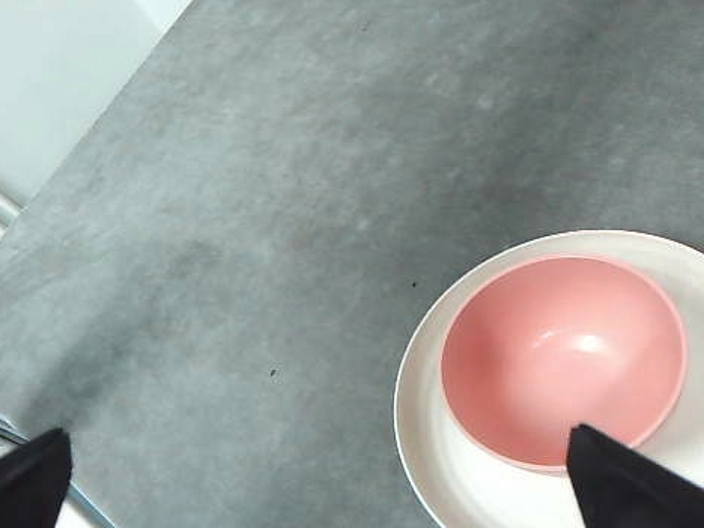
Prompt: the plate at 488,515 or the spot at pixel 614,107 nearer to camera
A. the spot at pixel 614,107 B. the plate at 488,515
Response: B

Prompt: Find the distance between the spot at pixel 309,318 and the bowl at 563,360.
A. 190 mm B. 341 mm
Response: A

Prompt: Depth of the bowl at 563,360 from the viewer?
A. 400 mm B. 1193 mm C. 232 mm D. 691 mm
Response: A

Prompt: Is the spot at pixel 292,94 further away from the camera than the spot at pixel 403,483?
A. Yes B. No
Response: A

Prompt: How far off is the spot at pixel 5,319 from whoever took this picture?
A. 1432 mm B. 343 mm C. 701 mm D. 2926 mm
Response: C

